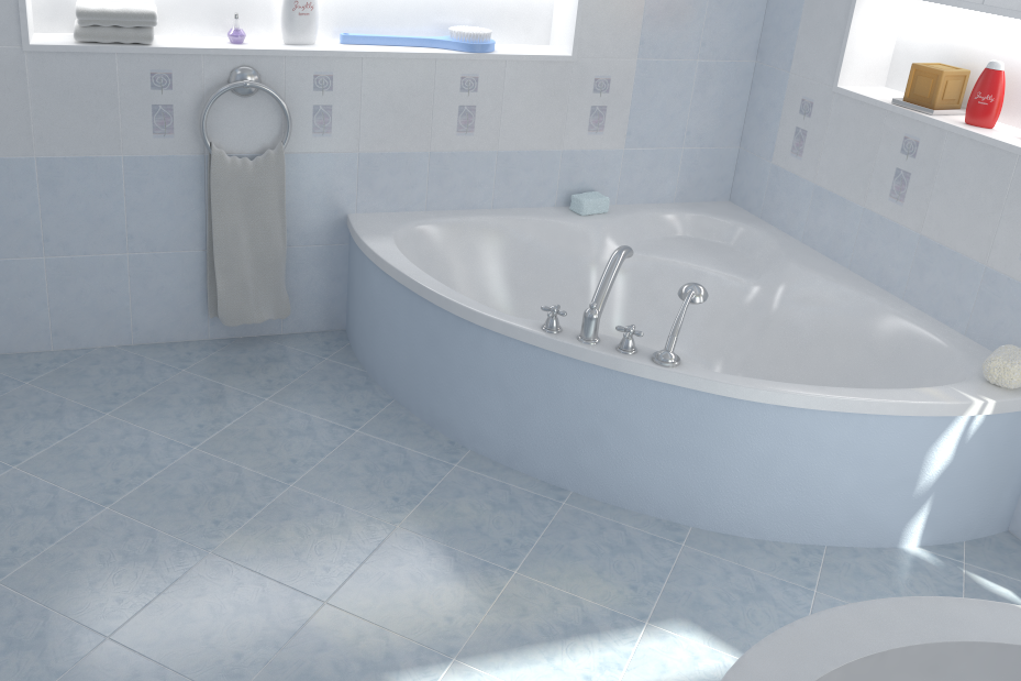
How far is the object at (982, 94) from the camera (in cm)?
278.8
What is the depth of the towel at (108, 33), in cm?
300.8
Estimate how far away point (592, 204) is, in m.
3.575
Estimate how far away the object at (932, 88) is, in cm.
298.7
